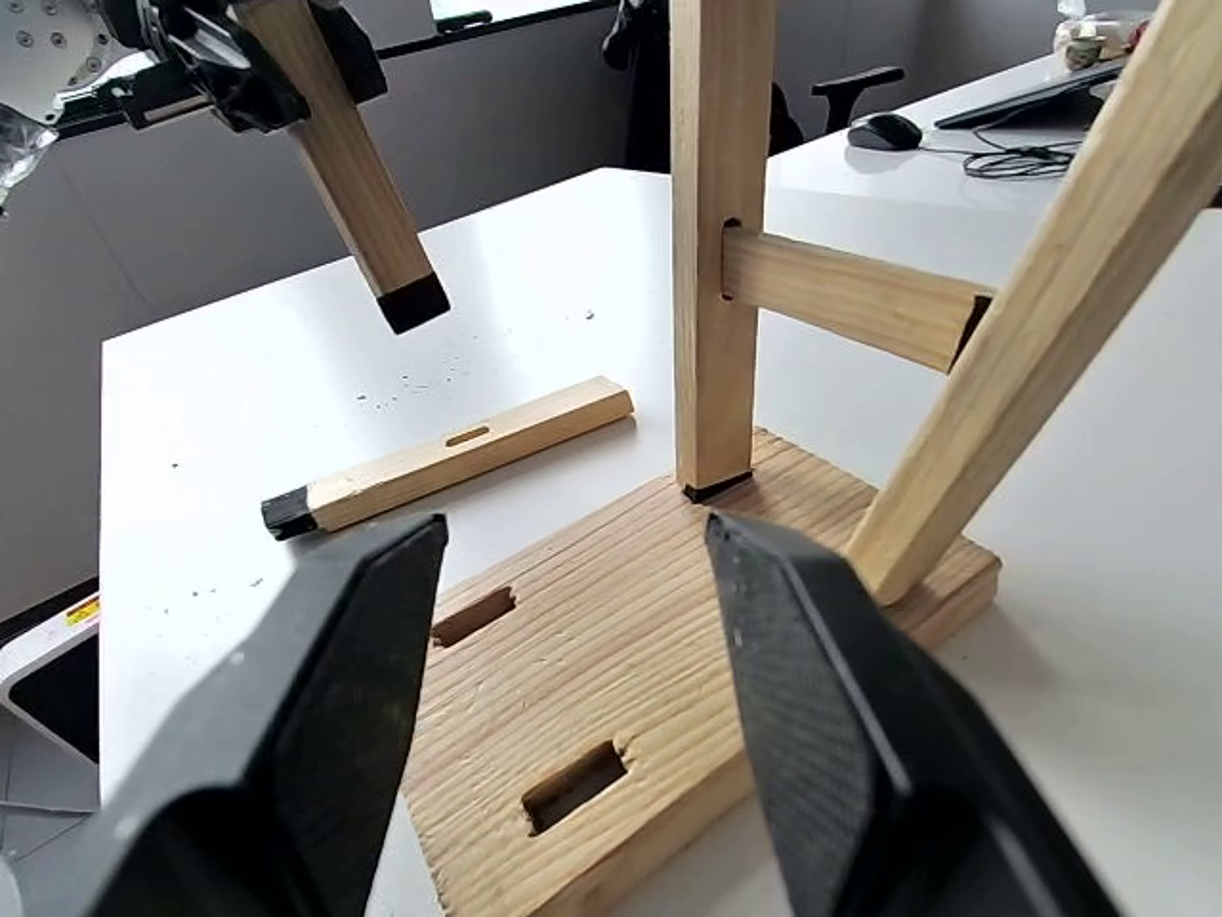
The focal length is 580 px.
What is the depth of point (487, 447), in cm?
35.3
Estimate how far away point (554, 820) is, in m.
0.185
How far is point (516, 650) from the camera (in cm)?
22.8
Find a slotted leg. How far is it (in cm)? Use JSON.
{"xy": [1148, 170], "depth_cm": 11.1}
